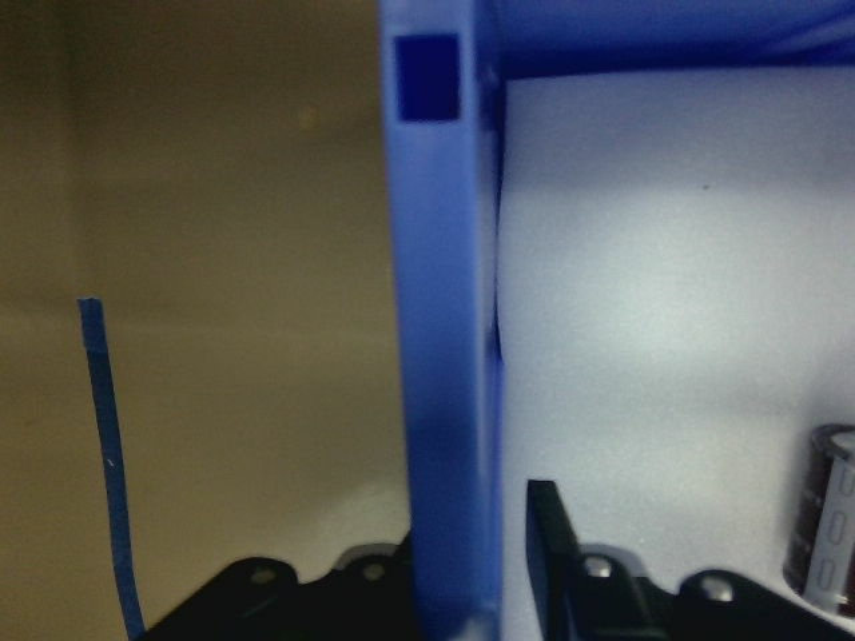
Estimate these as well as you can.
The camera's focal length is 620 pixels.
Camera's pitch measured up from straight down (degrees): 17
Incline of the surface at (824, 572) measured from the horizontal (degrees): 35
